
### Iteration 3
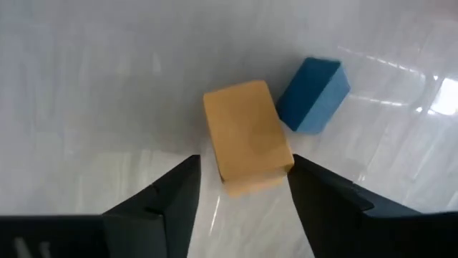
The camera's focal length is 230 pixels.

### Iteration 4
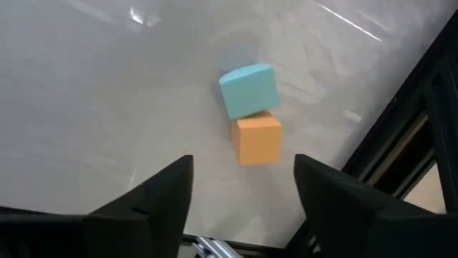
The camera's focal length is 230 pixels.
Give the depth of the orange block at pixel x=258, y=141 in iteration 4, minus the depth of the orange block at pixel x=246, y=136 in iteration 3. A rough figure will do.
0.08 metres
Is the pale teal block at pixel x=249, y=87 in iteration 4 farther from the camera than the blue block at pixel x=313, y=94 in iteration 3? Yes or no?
yes
